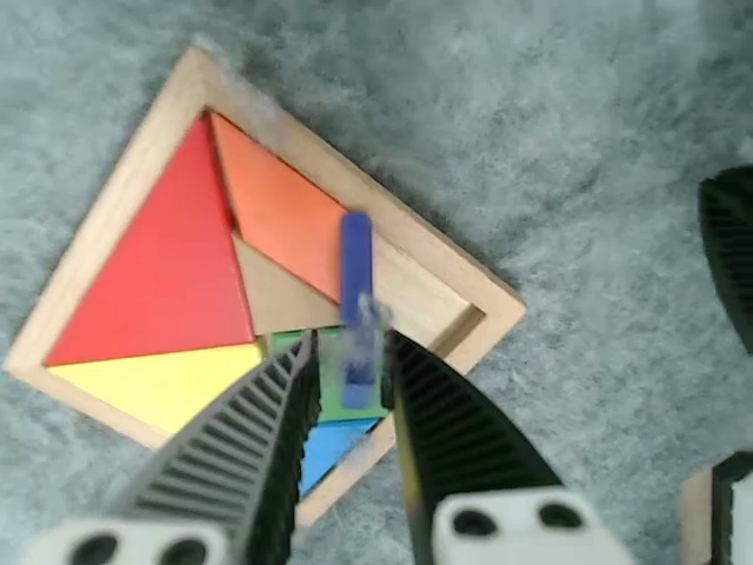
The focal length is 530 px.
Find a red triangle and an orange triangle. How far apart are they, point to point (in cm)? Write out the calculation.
Red triangle: at (165, 276), depth ≈ 14.9 cm
Orange triangle: at (278, 205), depth ≈ 13.9 cm
Difference across the image ≈ 3.8 cm
Depth difference = 14.9 - 13.9 = 1.0 cm
Total distance = √(difference across the image² + depth difference²) = √(3.8² + 1.0²) = 3.9 cm
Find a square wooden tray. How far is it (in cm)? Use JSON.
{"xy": [477, 316], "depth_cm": 15.8}
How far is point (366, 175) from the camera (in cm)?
13.8
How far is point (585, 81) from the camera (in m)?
0.12
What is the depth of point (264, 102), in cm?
12.7
